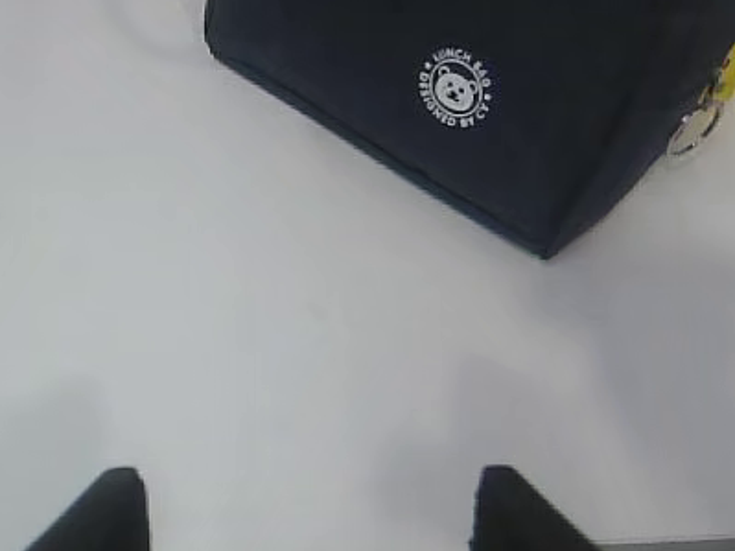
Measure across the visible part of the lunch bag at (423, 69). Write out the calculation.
Real size ≈ 21.3 cm
Edge pixels: (234, 69), (719, 69)
Apparent size = 719 − 234 = 485 px
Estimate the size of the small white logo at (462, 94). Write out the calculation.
Real size ≈ 3.1 cm
Edge pixels: (429, 61), (485, 117)
Apparent size = √((485 − 429)² + (117 − 61)²) = 79 px
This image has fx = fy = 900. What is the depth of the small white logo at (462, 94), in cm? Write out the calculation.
Depth = focal length × real size ÷ apparent size = 900 × 3.1 ÷ 79 = 35.3 cm
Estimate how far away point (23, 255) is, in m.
0.37
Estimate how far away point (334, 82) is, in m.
0.40
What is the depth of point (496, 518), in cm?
10.3
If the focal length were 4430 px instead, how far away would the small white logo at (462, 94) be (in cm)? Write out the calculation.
Depth = focal length × real size ÷ apparent size = 4430 × 3.1 ÷ 79 = 173.8 cm
